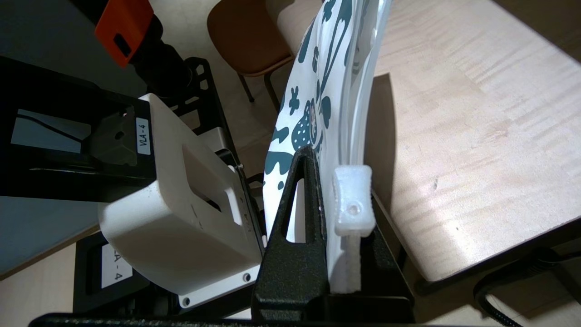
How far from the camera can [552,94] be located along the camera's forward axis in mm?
267

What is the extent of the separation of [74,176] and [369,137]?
0.257 meters

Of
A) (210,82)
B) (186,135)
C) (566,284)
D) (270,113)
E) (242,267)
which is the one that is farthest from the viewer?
(270,113)

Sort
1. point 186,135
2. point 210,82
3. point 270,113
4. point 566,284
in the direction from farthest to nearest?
1. point 270,113
2. point 566,284
3. point 210,82
4. point 186,135

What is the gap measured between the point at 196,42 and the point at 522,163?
70.87 inches

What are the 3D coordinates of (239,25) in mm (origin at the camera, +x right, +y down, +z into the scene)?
(-174, -451, 941)

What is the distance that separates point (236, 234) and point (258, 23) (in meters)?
0.751

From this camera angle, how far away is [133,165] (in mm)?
235

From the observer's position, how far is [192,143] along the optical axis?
358 millimetres

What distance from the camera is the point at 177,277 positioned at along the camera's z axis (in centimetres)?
36.6

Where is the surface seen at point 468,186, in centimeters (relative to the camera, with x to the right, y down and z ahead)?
(15.4, 1.9, 25.5)

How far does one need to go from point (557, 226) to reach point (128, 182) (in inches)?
13.19

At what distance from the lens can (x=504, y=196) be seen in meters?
0.244

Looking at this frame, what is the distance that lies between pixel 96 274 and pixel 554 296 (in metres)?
1.110

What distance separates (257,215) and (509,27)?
1.406ft

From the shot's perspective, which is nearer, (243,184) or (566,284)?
(243,184)

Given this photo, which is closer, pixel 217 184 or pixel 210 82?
pixel 217 184

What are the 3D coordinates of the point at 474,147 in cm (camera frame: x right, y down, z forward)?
(16.7, -1.6, 26.8)

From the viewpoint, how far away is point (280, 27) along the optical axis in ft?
1.454

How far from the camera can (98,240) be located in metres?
0.467

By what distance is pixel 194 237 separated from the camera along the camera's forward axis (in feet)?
0.954

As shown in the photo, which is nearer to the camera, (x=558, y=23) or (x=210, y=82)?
(x=558, y=23)

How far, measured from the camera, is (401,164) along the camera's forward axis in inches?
11.12
